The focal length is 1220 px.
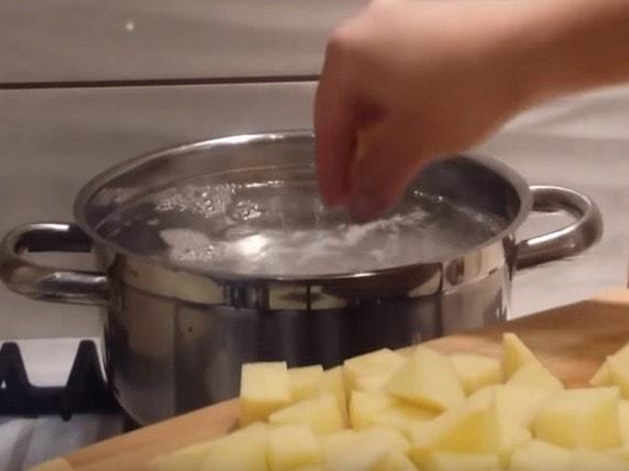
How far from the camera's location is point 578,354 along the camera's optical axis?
0.62 m

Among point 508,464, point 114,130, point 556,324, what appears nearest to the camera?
point 508,464

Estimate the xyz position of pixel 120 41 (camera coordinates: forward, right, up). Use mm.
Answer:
(761, -121, 121)

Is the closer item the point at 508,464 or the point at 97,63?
the point at 508,464

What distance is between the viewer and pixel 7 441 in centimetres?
69

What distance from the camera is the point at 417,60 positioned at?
0.55m

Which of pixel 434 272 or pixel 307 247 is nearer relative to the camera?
pixel 434 272

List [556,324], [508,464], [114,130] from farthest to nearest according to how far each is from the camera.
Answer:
[114,130], [556,324], [508,464]

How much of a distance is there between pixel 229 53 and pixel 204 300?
246mm

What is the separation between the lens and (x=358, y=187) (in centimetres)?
57

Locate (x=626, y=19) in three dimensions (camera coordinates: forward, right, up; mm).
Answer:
(552, 141, 98)

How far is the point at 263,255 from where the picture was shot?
67cm

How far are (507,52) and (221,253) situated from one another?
201 millimetres

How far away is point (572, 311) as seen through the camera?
660mm

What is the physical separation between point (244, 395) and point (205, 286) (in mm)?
54

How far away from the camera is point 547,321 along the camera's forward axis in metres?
0.65

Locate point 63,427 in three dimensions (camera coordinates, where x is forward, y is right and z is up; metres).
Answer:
(0.70, -0.14, -0.11)

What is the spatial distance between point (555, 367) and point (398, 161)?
140 mm

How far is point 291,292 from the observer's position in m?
0.56

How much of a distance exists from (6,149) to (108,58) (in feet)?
0.29

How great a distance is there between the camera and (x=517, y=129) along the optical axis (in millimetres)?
803

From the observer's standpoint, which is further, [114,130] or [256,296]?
[114,130]

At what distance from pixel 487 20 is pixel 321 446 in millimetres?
205
